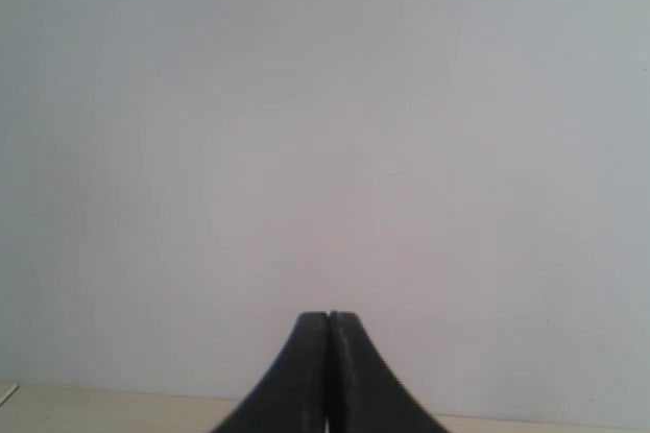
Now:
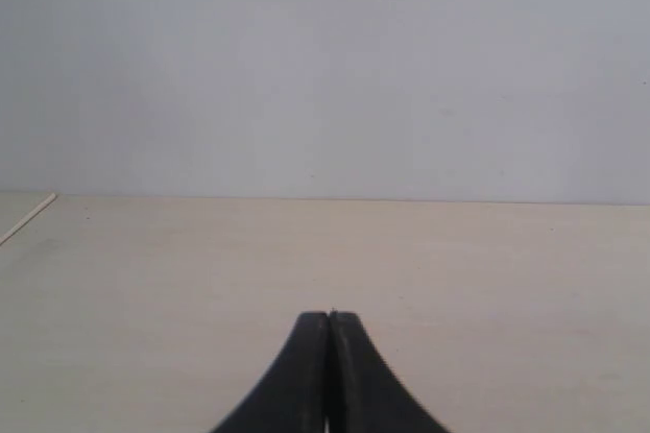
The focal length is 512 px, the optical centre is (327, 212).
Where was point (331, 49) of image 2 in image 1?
[289, 277]
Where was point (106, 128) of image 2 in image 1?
[80, 328]
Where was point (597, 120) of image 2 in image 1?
[510, 349]
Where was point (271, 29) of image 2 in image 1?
[240, 259]
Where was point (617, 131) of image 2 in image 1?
[527, 359]
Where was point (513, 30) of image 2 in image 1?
[438, 275]
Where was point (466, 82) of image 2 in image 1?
[401, 311]
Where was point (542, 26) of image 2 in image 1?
[461, 274]
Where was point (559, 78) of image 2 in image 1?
[477, 314]
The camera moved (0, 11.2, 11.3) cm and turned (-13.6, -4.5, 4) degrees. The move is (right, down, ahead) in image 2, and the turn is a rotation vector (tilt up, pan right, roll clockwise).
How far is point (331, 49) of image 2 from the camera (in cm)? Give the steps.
Match in image 1: (289, 277)
Lens distortion: small
Without the rotation = (289, 277) rotated by (13.6, 4.5, -4) degrees = (330, 156)
Disparity in y = 156 - 49 = 107 px
Pixels from centre = 156 - 212 = -56 px
Depth = (focal length * move down - pixels from centre * move ahead) / disparity = (512 * 11.2 - (-56) * 11.3) / 107 = (5734.4 - (-632.8)) / 107 = 6367.2 / 107 = 59.5 cm
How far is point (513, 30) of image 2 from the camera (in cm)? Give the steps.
Match in image 1: (438, 275)
Lens distortion: small
Without the rotation = (438, 275) rotated by (13.6, 4.5, -4) degrees = (481, 143)
Disparity in y = 143 - 30 = 113 px
Pixels from centre = 143 - 212 = -69 px
Depth = (focal length * move down - pixels from centre * move ahead) / disparity = (512 * 11.2 - (-69) * 11.3) / 113 = (5734.4 - (-779.7)) / 113 = 6514.1 / 113 = 57.6 cm
